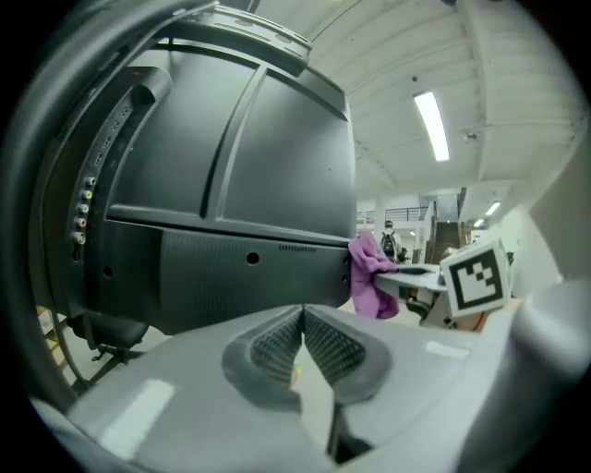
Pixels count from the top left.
**Question:** Does pixel (x=231, y=301) or the cloth sit farther from the camera? Answer in a sentence.
**Answer:** Depth comparison of pixel (x=231, y=301) and the cloth: the farther is the cloth.

